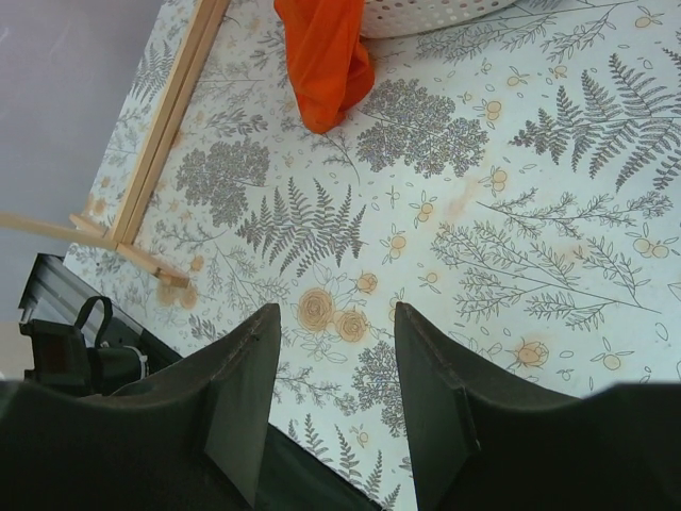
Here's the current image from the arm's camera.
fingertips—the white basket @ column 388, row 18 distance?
30.7 centimetres in a straight line.
